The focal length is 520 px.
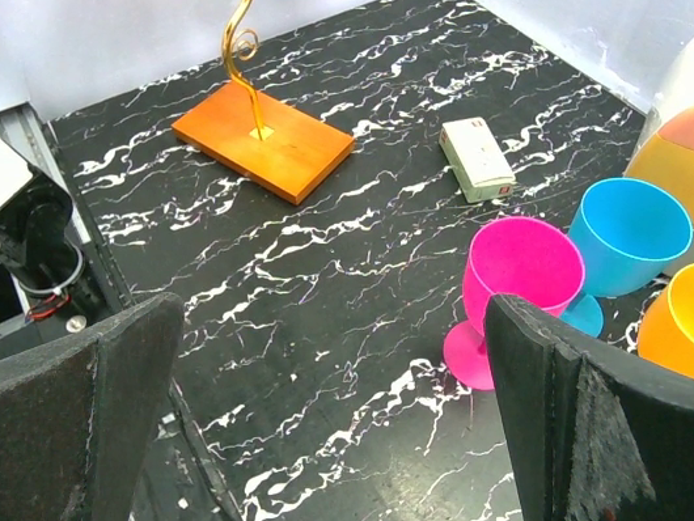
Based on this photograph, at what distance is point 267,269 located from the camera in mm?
568

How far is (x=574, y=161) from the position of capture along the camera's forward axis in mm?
654

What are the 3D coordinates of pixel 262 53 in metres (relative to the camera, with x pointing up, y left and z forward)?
(0.322, 0.131, 0.790)

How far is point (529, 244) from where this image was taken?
40.6 cm

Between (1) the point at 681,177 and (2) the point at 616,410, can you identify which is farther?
(1) the point at 681,177

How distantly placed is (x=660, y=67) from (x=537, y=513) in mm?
767

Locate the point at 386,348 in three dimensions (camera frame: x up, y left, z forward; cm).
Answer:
(-8.7, -4.0, 51.4)

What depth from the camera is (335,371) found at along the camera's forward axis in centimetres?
50.2

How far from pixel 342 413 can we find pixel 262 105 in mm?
421

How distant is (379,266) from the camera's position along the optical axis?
56.8 cm

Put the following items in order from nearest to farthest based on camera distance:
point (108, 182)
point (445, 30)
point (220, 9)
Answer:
1. point (108, 182)
2. point (220, 9)
3. point (445, 30)

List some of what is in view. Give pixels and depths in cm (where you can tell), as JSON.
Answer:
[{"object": "pink glass", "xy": [517, 272]}, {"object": "black marble table", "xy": [334, 253], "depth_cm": 57.9}]

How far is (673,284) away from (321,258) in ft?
1.110

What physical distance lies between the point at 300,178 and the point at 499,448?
0.362m

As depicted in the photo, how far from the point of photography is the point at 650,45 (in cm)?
68.4

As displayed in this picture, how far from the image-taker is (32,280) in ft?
1.700

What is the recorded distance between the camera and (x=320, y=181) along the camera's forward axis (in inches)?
24.95

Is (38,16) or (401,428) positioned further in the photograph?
(38,16)
